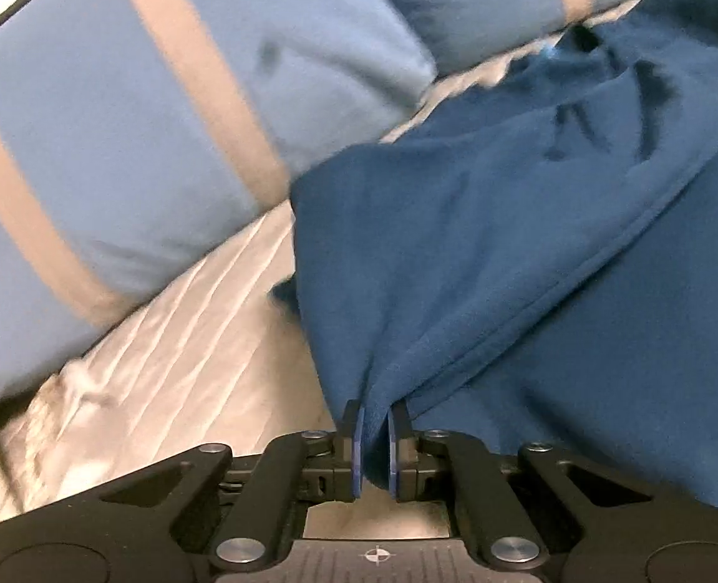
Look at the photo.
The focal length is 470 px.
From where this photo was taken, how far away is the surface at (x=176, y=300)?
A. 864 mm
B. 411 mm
B
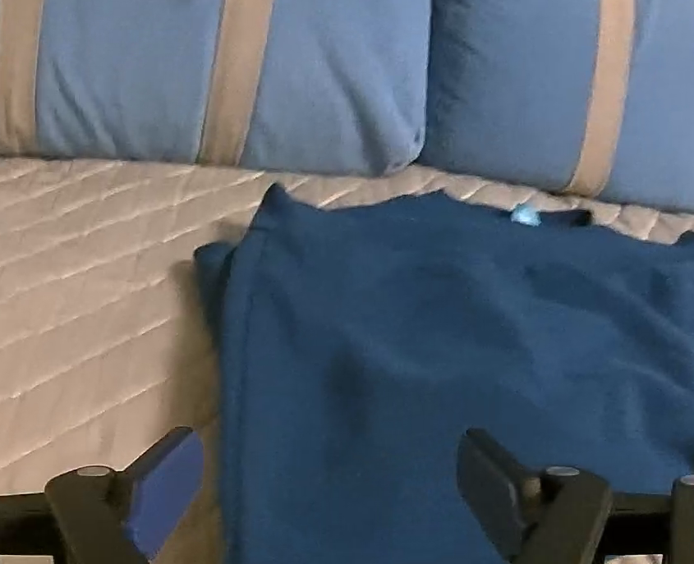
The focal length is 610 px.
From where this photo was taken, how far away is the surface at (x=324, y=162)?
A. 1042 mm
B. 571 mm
B
